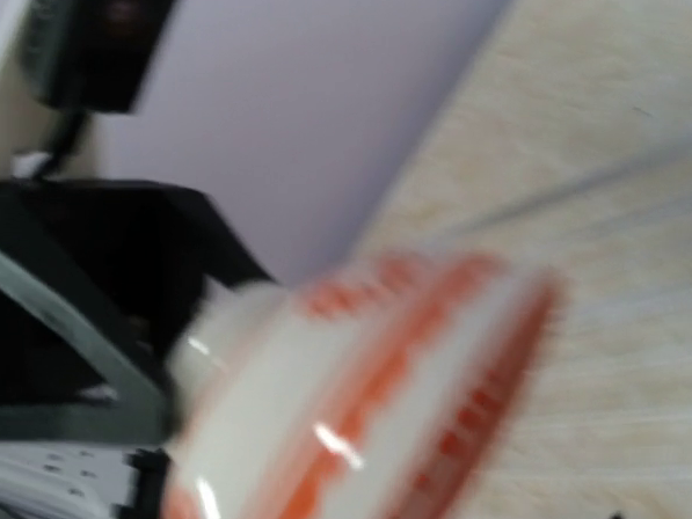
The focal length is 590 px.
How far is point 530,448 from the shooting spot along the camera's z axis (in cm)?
35.8

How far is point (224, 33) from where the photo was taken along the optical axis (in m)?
0.591

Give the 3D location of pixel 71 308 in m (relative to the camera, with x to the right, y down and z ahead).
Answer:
(-0.058, 0.010, 0.117)

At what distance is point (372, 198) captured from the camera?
706mm

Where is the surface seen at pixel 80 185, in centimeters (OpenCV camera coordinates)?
(-8.2, -2.3, 17.2)

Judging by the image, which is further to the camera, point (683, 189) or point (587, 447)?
point (683, 189)

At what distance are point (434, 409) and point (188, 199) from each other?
141mm

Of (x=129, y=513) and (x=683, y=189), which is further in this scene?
(x=129, y=513)

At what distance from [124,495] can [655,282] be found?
429 millimetres

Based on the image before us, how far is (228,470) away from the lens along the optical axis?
0.080m

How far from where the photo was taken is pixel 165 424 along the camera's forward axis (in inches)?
4.41

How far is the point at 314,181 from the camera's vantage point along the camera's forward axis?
675 mm

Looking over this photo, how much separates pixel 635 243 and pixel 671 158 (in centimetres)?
6.7

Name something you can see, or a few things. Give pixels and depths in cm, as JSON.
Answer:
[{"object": "bowl", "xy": [368, 397], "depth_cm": 7.5}]

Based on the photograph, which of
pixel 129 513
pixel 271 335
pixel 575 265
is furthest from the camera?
pixel 129 513

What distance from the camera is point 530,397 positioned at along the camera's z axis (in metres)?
0.379

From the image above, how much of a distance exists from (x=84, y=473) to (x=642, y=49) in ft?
1.883

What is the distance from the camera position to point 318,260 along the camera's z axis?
2.320 ft
